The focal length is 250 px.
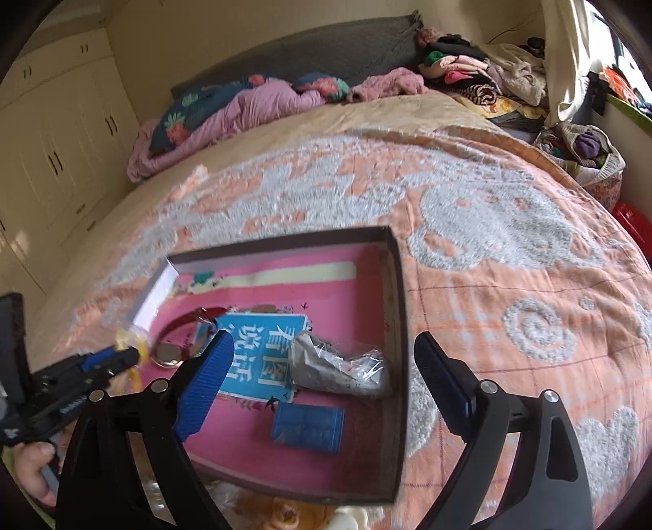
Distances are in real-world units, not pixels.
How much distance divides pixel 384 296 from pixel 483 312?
3.51 inches

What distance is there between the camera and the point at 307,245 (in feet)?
0.86

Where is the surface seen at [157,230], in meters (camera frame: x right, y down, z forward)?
(-0.384, -0.085, 0.483)

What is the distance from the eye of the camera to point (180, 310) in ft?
0.88

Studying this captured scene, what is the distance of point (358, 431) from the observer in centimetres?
14.0

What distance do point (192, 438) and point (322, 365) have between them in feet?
0.45

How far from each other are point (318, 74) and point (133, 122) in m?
2.23

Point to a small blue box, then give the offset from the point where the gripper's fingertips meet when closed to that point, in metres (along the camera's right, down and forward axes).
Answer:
(308, 426), offset (-0.011, 0.060, 0.001)

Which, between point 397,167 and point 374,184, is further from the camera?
point 397,167

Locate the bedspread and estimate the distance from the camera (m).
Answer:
(509,253), 0.208 m

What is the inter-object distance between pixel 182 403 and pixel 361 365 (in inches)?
4.29

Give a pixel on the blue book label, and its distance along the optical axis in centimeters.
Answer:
[261,354], 20.0 centimeters

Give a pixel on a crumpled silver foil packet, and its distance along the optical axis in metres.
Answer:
(342, 367), 0.146 metres

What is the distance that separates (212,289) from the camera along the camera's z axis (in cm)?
28.2

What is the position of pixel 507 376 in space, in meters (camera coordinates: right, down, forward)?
(0.130, 0.077, 0.130)

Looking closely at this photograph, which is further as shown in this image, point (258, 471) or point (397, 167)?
point (397, 167)

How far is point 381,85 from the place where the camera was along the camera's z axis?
102.2 cm

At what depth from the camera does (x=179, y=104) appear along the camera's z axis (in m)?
1.07

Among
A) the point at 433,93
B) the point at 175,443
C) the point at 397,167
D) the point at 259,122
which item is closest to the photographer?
the point at 175,443

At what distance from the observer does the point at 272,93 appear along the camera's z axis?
1.11 meters

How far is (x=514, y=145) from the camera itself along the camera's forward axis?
352 millimetres
